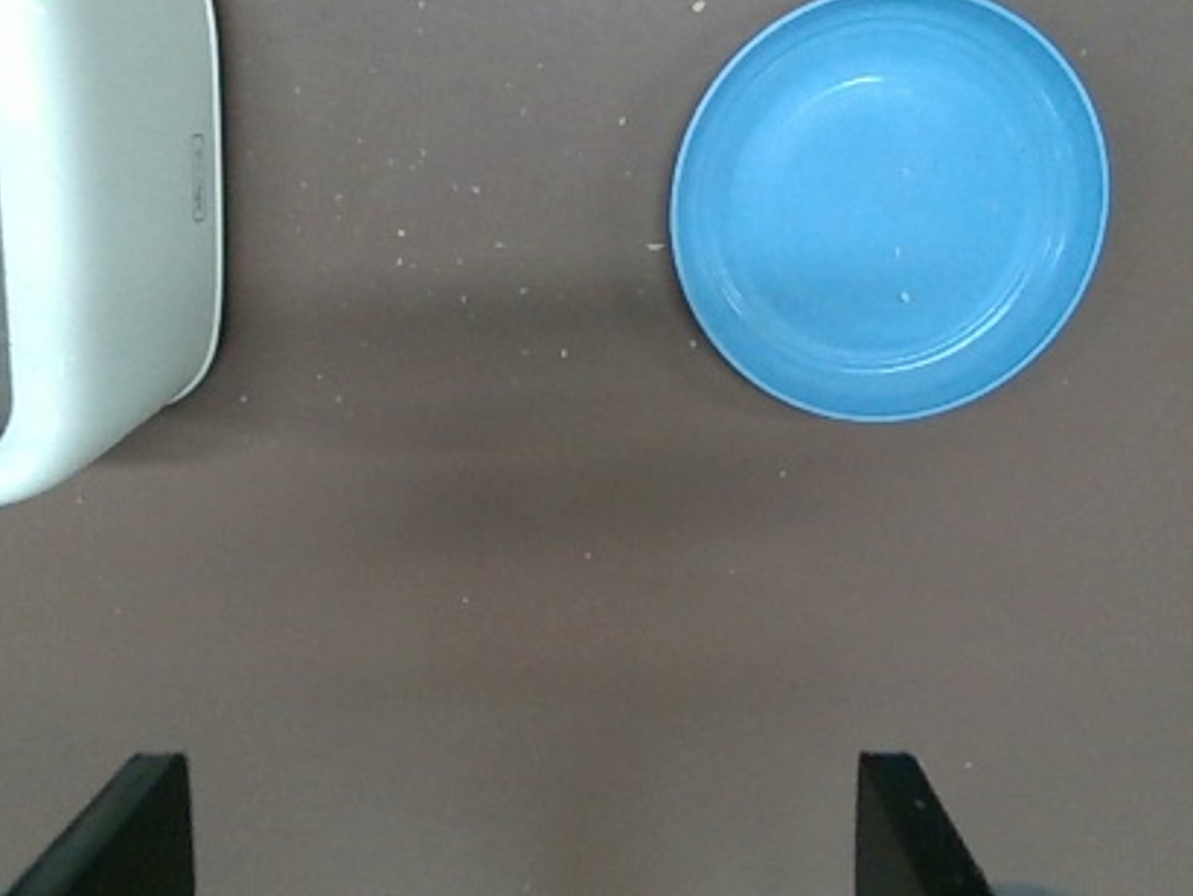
Is the blue plate seen at x=891, y=176 over 40 cm across?
Options: Yes | No
No
Which way sideways should the blue plate seen at x=891, y=176 move so that it sits halfway across the photo horizontally?
Options: left | right
left
